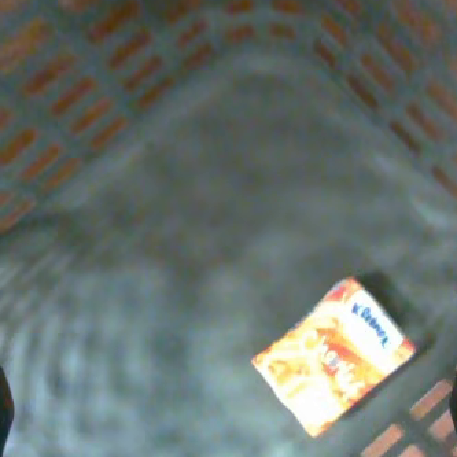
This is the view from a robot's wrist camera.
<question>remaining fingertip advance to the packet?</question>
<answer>About 117 millimeters</answer>
